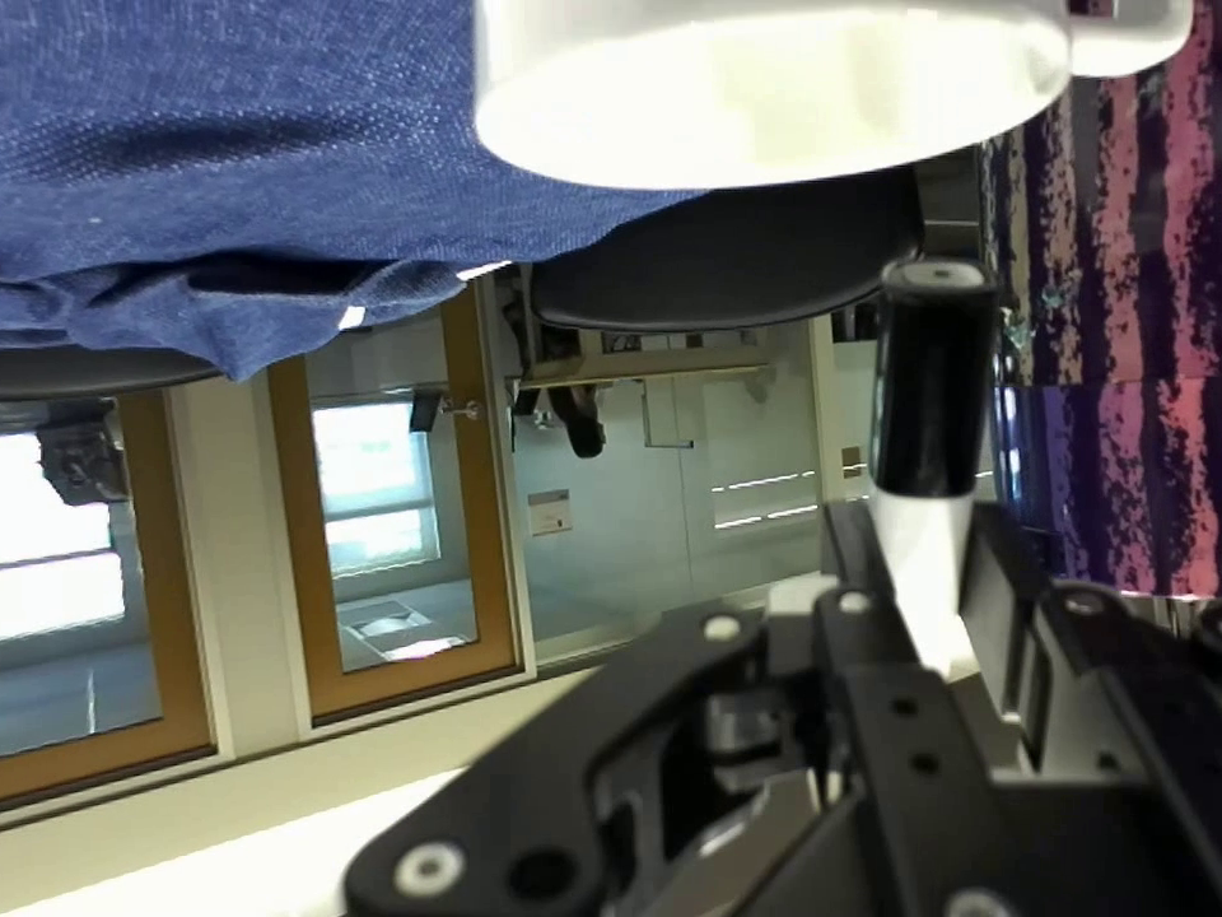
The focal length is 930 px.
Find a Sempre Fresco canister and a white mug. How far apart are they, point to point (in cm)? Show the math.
Sempre Fresco canister: pixel (1212, 192), depth ≈ 22.5 cm
White mug: pixel (640, 93), depth ≈ 13.2 cm
Offset in the image plane ≈ 12.8 cm
Depth offset = 22.5 - 13.2 = 9.3 cm
Straight-line distance = √(offset in the image plane² + depth offset²) = √(12.8² + 9.3²) = 15.8 cm
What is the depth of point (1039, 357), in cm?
25.9
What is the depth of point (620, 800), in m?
0.098
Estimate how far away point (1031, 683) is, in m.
0.133
